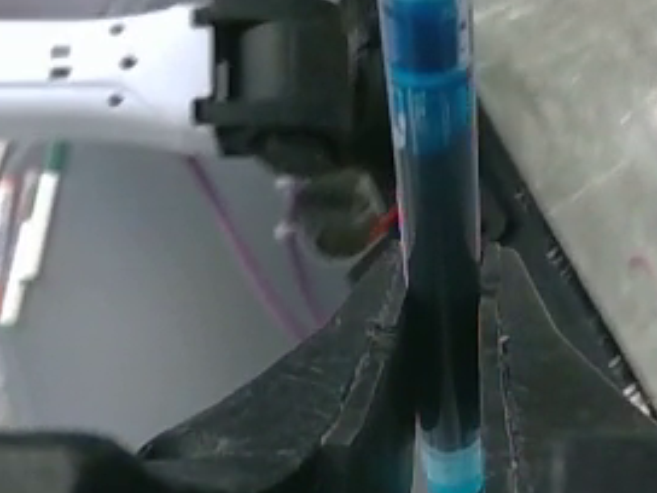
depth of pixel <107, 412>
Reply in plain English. The depth at pixel <107, 412> is 75.5 cm.
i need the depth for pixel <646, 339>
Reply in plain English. Pixel <646, 339> sits 44.9 cm from the camera.
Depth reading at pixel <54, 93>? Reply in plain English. From the viewpoint of this photo, pixel <54, 93> is 43.9 cm away.
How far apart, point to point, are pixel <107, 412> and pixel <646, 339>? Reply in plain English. The Euclidean distance from pixel <107, 412> to pixel <646, 339> measures 44.4 cm.
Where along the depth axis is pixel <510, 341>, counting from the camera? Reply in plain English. Pixel <510, 341> has a depth from the camera of 9.9 cm.
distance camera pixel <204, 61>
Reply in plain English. Measured from the camera, pixel <204, 61> is 44.5 cm away.
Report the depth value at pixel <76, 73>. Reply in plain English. In camera coordinates, pixel <76, 73> has a depth of 43.9 cm.
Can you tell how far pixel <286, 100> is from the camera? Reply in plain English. Pixel <286, 100> is at a depth of 44.4 cm.
